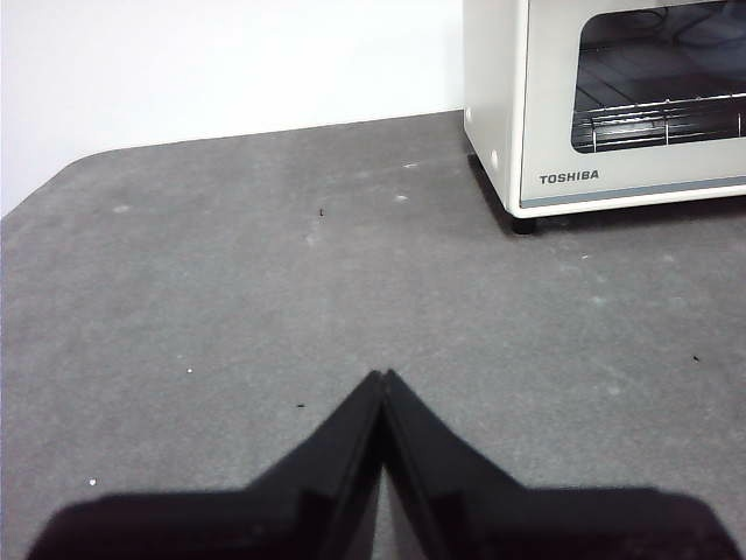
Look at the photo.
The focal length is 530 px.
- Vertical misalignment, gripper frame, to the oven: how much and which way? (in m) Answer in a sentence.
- Go 0.036 metres up.
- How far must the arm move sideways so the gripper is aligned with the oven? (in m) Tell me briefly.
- Looks like 0.139 metres right.
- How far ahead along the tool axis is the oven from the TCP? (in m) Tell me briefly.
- Close to 0.266 metres.
